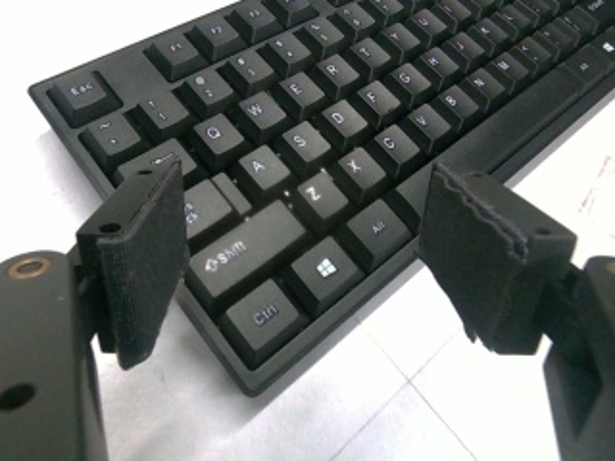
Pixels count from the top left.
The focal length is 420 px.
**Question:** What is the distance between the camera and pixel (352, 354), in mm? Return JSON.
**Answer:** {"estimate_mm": 136}

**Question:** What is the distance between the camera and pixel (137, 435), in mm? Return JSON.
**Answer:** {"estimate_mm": 112}

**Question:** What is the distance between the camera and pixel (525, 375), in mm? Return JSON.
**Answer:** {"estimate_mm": 146}

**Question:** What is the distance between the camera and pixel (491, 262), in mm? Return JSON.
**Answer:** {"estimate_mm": 83}

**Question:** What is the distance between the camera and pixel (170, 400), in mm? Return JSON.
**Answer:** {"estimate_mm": 118}

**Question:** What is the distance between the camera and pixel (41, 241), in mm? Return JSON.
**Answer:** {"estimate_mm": 131}

